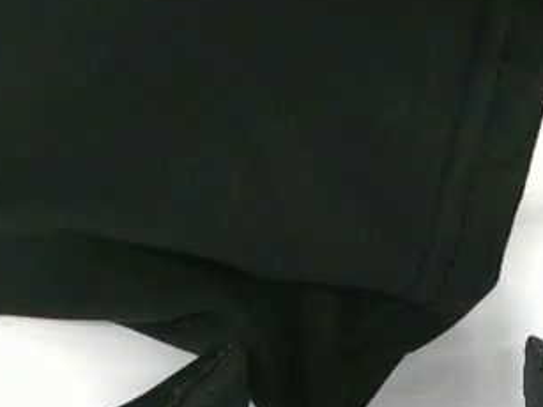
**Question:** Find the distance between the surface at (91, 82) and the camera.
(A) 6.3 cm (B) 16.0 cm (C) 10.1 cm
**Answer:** B

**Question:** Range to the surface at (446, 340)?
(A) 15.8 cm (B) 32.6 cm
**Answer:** A

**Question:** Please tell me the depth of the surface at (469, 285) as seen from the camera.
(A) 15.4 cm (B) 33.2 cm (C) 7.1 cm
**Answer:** A

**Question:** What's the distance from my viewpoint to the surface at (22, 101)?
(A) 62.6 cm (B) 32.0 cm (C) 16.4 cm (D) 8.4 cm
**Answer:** C

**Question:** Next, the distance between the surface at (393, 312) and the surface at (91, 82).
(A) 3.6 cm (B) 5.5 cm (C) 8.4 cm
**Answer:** C

